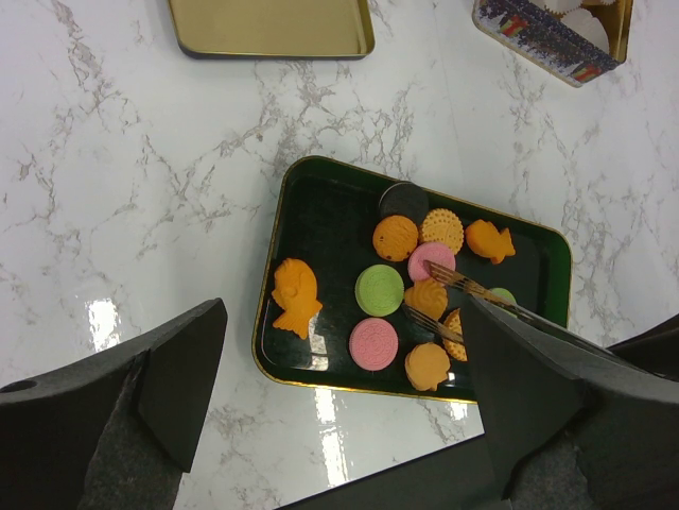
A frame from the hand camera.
**Question:** Work out how far the orange cookie at (395, 238) is from the camera's viewpoint. Report lengths in cm. Reply in plain English.
**Answer:** Close to 36.0 cm.

**Question:** is the orange cookie at (395, 238) thinner than 2 cm across
**Answer:** no

**Question:** Depth reading at the tray at (213, 29), in cm? Reply in plain English.
**Answer:** It's roughly 33.7 cm from the lens.

